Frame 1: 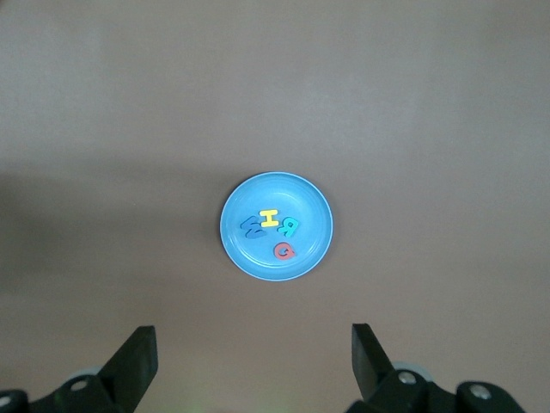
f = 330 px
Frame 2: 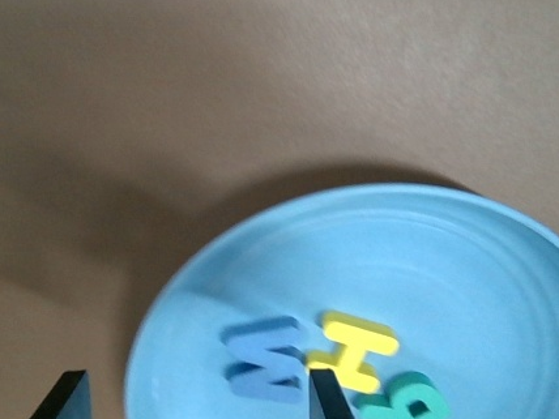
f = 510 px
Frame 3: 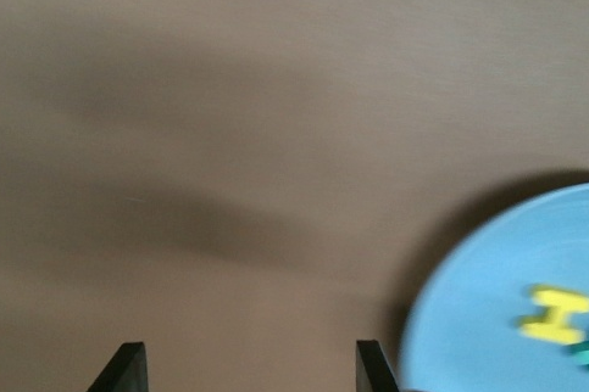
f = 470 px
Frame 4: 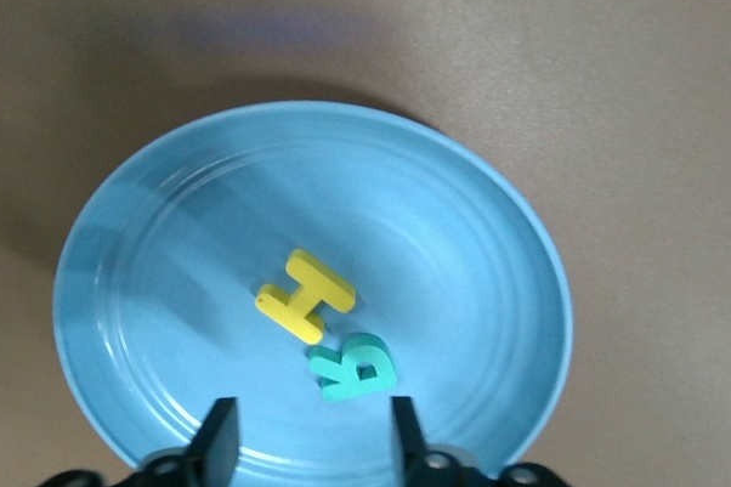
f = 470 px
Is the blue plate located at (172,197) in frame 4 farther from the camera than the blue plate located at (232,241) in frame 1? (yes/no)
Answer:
No.
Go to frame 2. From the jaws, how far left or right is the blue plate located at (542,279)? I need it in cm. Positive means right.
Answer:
+12.9
